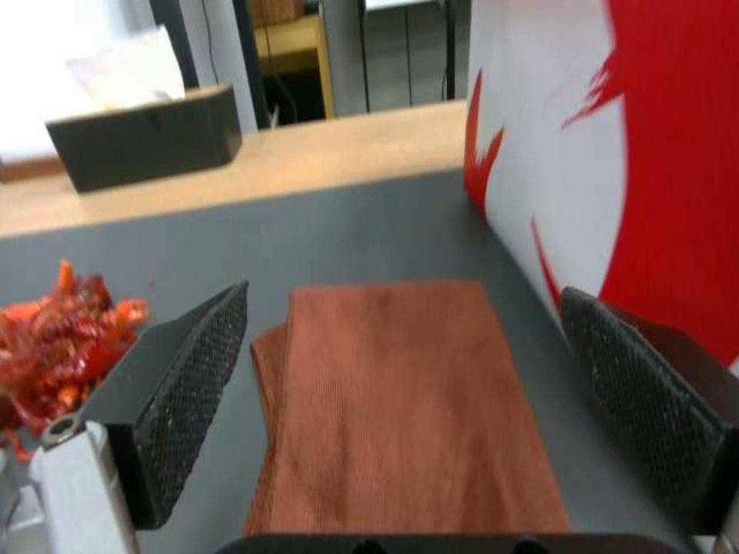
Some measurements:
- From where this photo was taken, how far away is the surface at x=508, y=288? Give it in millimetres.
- 256 millimetres
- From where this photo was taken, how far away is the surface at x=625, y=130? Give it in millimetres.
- 140 millimetres
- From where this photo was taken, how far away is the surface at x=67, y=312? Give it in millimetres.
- 255 millimetres
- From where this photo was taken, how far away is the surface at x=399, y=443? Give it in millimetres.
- 165 millimetres
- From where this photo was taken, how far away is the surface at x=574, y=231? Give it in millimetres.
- 178 millimetres
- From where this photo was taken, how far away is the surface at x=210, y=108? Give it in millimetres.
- 518 millimetres
